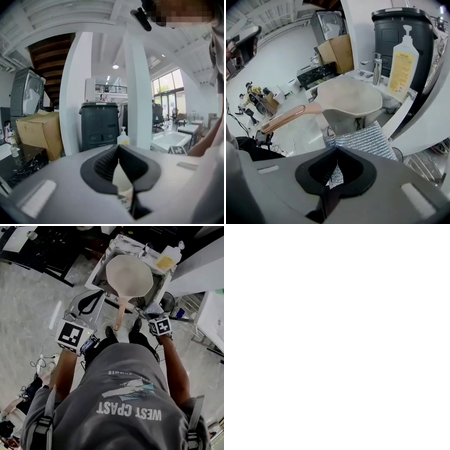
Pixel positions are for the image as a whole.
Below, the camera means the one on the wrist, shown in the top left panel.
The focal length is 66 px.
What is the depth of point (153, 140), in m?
0.858
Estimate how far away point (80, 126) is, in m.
1.205
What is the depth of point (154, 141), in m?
0.814
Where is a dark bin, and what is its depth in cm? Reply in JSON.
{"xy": [99, 125], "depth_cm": 85.9}
